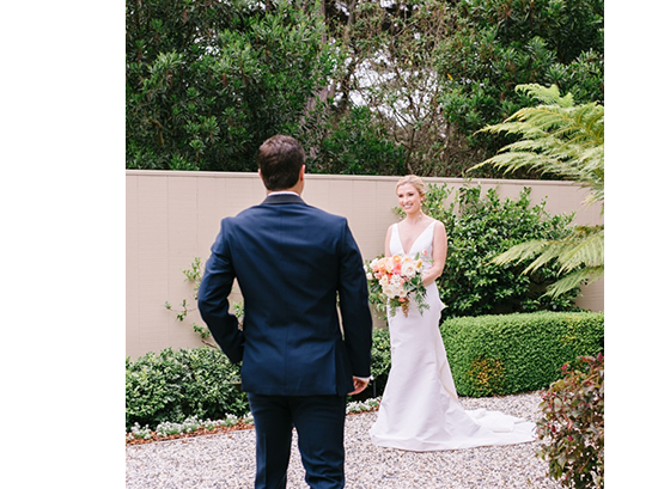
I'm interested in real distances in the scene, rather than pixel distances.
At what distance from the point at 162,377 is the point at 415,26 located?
24.1 ft

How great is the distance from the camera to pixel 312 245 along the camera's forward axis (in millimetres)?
2642

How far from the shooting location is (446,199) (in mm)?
8235

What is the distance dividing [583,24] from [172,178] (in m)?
5.94

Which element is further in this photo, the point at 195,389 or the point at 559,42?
the point at 559,42

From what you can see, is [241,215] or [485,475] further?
[485,475]

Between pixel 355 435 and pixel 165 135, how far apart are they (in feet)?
14.2

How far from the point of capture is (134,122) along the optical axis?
8.15m

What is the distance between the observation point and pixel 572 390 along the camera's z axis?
3.29m

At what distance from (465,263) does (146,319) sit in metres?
3.39

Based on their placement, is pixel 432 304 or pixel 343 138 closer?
pixel 432 304

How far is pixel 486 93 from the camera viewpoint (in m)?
9.48

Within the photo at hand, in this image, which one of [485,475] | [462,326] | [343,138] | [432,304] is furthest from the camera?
[343,138]

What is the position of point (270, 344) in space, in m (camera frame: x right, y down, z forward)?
(-0.21, 0.38, 2.69)

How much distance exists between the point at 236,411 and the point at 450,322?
2.42 meters

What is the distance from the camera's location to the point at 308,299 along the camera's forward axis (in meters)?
2.68

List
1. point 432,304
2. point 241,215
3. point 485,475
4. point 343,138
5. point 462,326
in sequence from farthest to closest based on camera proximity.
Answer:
1. point 343,138
2. point 462,326
3. point 432,304
4. point 485,475
5. point 241,215

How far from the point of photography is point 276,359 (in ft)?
8.73

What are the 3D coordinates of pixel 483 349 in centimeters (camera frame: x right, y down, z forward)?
(159, 106, 707)

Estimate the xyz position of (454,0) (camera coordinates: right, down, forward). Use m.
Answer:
(2.16, -4.09, 12.17)

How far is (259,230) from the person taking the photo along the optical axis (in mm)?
2674

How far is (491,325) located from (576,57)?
4.62m

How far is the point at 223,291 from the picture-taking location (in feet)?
9.08
